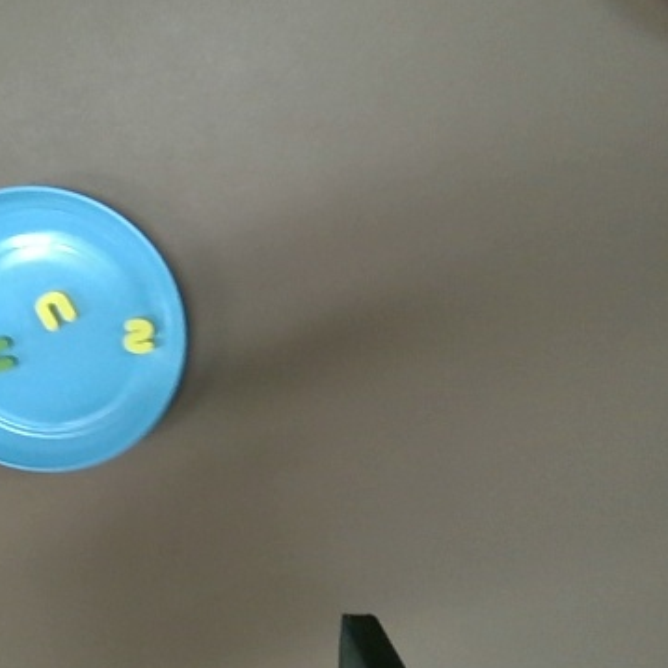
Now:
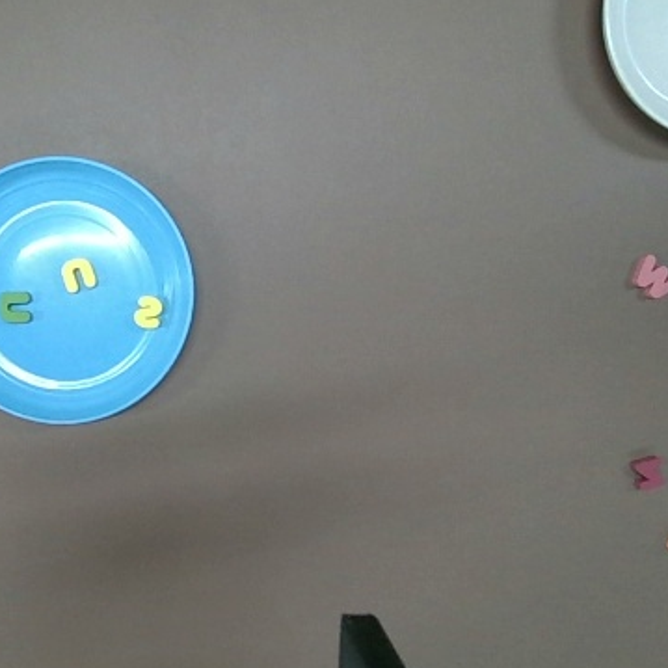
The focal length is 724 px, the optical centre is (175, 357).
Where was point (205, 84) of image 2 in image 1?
[153, 65]
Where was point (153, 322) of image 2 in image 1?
[145, 346]
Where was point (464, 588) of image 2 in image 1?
[530, 561]
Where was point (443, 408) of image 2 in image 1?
[484, 379]
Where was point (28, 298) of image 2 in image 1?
[8, 342]
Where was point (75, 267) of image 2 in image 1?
[49, 302]
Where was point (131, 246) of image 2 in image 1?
[105, 266]
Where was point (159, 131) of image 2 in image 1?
[111, 130]
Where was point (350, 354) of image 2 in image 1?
[370, 339]
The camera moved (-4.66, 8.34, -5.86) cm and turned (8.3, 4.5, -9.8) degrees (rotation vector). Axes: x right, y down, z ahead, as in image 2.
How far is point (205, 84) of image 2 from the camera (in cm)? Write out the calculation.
Match in image 1: (153, 65)
Lens distortion: small
Corrected for the turn = (153, 65) rotated by (-8.3, -4.5, 9.8) degrees = (138, 176)
Shift in y = 176 - 84 = 92 px
Pixels from centre = 176 - 357 = -181 px
Depth = (focal length * move down - pixels from centre * move ahead) / shift = (724 * 8.34 - (-181) * (-5.86)) / 92 = (6038.16 - 1060.66) / 92 = 4977.5 / 92 = 54.1 cm
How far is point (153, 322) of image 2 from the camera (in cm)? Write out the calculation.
Match in image 1: (145, 346)
Lens distortion: small
Corrected for the turn = (145, 346) rotated by (-8.3, -4.5, 9.8) degrees = (81, 441)
Shift in y = 441 - 322 = 119 px
Pixels from centre = 441 - 357 = 84 px
Depth = (focal length * move down - pixels from centre * move ahead) / shift = (724 * 8.34 - 84 * (-5.86)) / 119 = (6038.16 - (-492.24)) / 119 = 6530.4 / 119 = 54.9 cm
